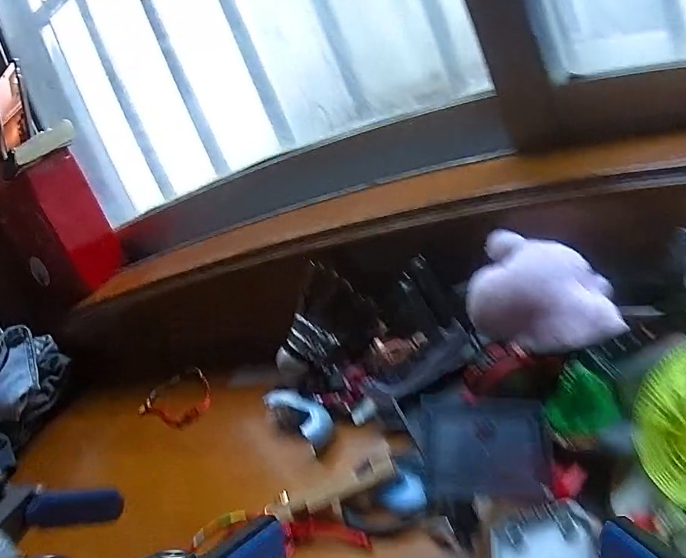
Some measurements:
Of the surface at column 531, row 508 and the red box seen at column 56, row 215, which one is farther from the camera?
=> Probably the red box seen at column 56, row 215.
How far off is the surface at column 173, row 126 from whoever took this picture?
=> Depth: 0.782 m.
I need to know if the surface at column 4, row 281 is closer than 1 m to the camera.
=> yes
